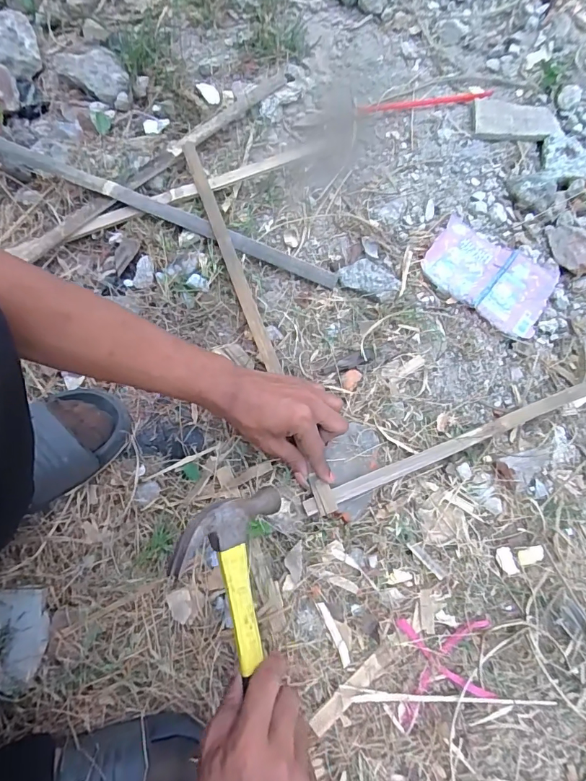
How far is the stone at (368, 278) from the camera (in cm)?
52.3
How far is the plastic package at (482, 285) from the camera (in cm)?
52.2
